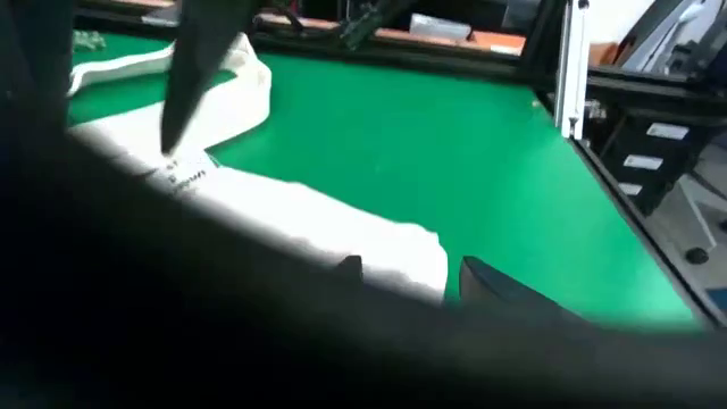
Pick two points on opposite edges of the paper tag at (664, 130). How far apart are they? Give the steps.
Actual size ≈ 4.5 cm
Endpoints: (649, 128), (686, 134)
Size in the image = √((686 - 649)² + (134 - 128)²) = 37 px
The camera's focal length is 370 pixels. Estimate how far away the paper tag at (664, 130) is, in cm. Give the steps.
Depth = focal length × actual size / size in the image = 370 × 4.5 / 37 = 45.0 cm
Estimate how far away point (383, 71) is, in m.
0.411
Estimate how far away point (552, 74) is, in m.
0.409
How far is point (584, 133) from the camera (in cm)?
45.4
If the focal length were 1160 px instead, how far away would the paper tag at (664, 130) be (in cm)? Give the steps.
Depth = focal length × actual size / size in the image = 1160 × 4.5 / 37 = 141.1 cm
